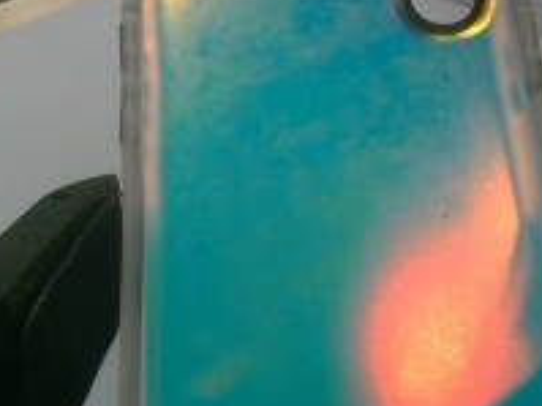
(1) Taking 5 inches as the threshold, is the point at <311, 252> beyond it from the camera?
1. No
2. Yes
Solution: 1
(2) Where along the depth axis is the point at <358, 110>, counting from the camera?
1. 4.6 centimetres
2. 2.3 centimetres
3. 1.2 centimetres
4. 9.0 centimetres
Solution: 4
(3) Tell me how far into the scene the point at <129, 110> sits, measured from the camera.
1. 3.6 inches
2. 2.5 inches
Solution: 1
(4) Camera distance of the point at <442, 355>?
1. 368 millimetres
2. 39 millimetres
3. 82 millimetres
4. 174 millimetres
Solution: 3
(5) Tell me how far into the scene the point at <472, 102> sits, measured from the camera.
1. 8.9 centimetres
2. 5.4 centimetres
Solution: 1
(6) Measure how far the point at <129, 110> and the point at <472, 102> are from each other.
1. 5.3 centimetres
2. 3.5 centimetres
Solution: 1
